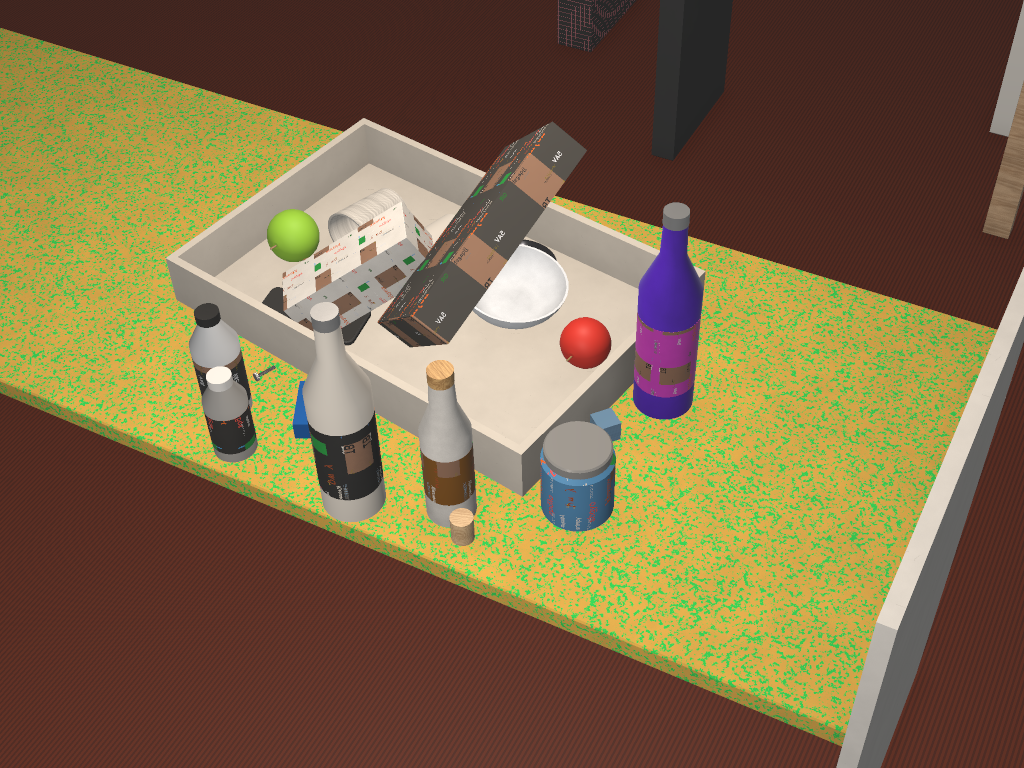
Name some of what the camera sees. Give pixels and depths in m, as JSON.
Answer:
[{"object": "jar", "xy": [577, 476], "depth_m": 1.568}, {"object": "bowl", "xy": [524, 291], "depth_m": 1.888}]

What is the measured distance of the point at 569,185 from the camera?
3426mm

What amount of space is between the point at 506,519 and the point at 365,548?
1.046 m

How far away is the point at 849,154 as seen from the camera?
348.6cm

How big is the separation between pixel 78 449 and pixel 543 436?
150.9cm

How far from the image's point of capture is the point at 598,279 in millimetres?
1947

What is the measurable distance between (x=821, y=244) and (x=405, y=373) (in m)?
1.685

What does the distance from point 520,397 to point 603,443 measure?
0.225 m

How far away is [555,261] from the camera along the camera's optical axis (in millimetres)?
1870

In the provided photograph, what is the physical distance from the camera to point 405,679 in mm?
2449

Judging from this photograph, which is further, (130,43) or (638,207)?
(130,43)

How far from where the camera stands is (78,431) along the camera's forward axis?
288.6 centimetres

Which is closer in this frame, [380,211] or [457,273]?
[457,273]

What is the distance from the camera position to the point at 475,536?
1.638 m

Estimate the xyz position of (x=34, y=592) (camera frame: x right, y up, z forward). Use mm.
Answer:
(-883, -385, 2600)

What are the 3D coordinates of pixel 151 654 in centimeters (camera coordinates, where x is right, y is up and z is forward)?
(-64.0, -48.0, 249.8)

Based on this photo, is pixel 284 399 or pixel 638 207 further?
pixel 638 207

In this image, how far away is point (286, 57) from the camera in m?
3.859
